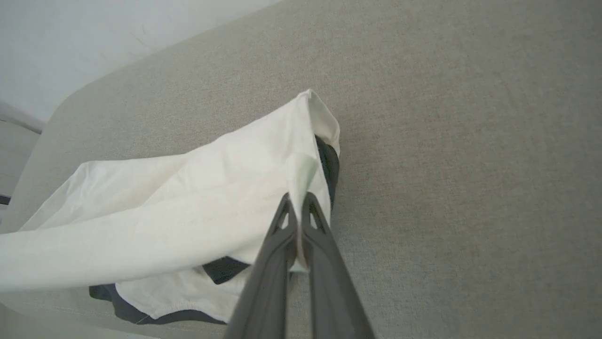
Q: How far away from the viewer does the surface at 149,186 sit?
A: Approx. 25.1 centimeters
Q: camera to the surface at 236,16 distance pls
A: Approx. 55.1 centimeters
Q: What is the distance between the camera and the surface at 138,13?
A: Approx. 54.4 centimeters
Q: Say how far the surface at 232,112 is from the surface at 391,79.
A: Approx. 18.6 centimeters
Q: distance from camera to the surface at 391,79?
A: Approx. 23.7 centimeters
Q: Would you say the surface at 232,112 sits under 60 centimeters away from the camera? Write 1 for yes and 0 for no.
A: 1
